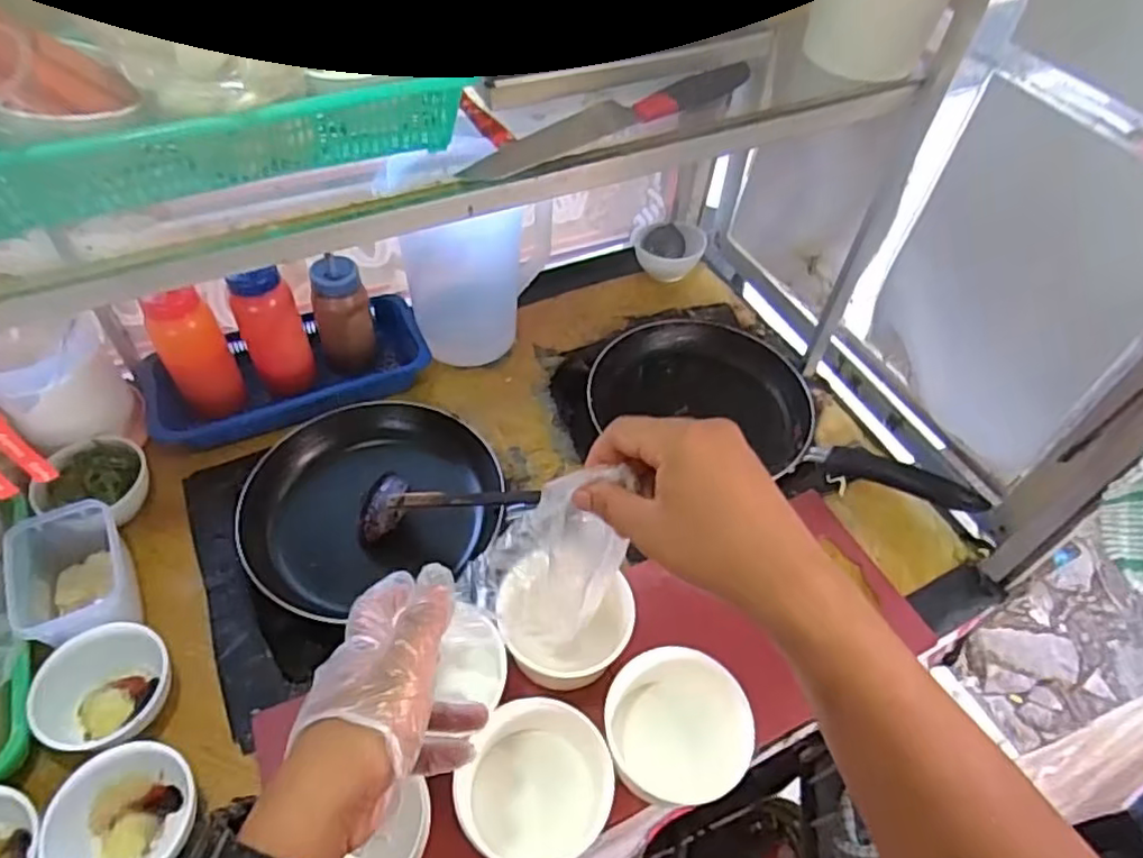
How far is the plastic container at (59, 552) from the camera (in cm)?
58.8
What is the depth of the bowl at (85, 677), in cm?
54.5
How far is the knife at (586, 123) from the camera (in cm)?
49.7
